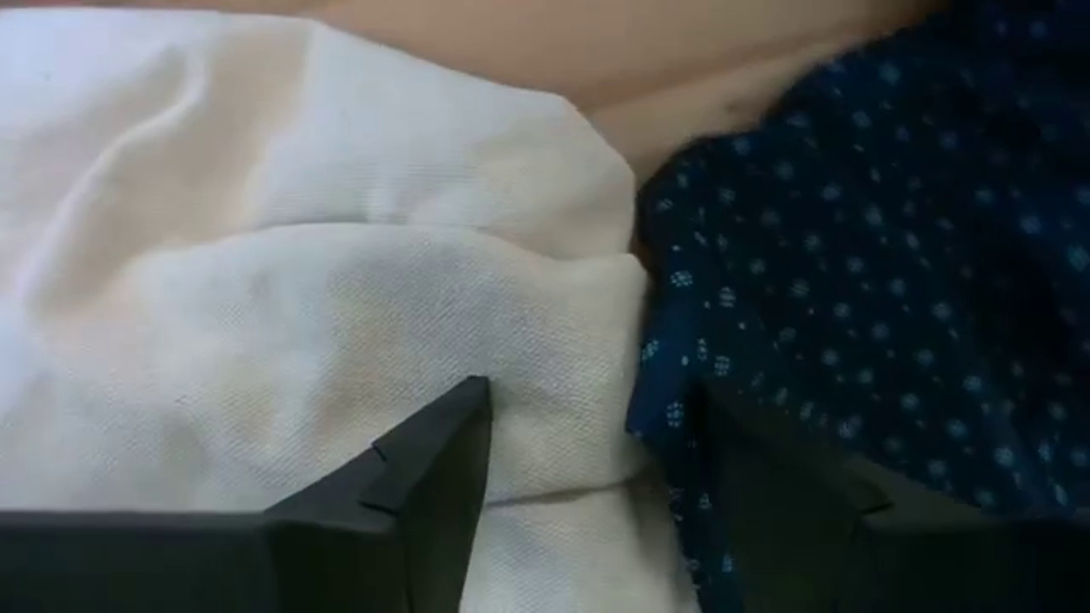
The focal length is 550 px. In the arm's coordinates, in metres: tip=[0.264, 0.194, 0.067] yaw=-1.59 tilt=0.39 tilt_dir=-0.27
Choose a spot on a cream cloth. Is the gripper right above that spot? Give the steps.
Cream cloth: pixel (307, 256)
Where the gripper would land: (600, 407)
Error right in the picture ≈ -0.058 m
Error up in the picture ≈ 0.030 m
Picture right, in the arm's axes = (cos(yaw), sin(yaw)) = (cos(-1.59), sin(-1.59)) = (-0.019, -1.000)
Picture up, in the arm's axes = (-sin(yaw), cos(yaw)) = (1.000, -0.019)
Move = error right × picture right + error up × picture up = -0.058 × (-0.019, -1.000) + 0.030 × (1.000, -0.019) = (0.031, 0.057) m
Goal = tip + move = (0.264, 0.194) + (0.031, 0.057) = (0.295, 0.251) m
Distance to move = √(0.031² + 0.057²) = 0.065 m
Lined up (within 0.02 m)? 0.065 ≥ 0.02, so no
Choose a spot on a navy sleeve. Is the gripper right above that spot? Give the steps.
Navy sleeve: pixel (886, 256)
Where the gripper would land: (600, 407)
Error right in the picture ≈ 0.081 m
Error up in the picture ≈ 0.034 m
Picture right, in the arm's axes = (cos(yaw), sin(yaw)) = (cos(-1.59), sin(-1.59)) = (-0.019, -1.000)
Picture up, in the arm's axes = (-sin(yaw), cos(yaw)) = (1.000, -0.019)
Move = error right × picture right + error up × picture up = 0.081 × (-0.019, -1.000) + 0.034 × (1.000, -0.019) = (0.032, -0.082) m
Goal = tip + move = (0.264, 0.194) + (0.032, -0.082) = (0.296, 0.112) m
Distance to move = √(0.032² + (-0.082)²) = 0.088 m
Lined up (within 0.02 m)? 0.088 ≥ 0.02, so no
